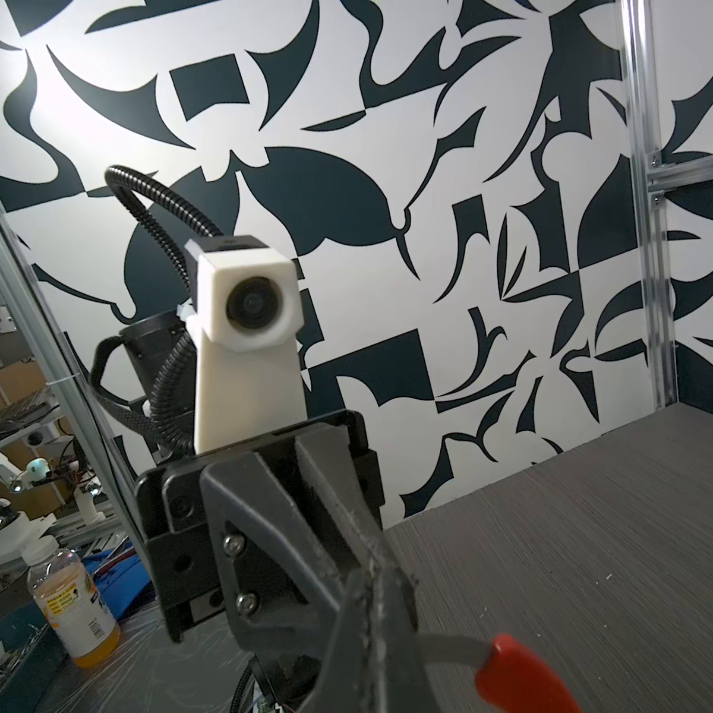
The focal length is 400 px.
Measure longest side of the bottle. Answer in m. About 0.202 m.
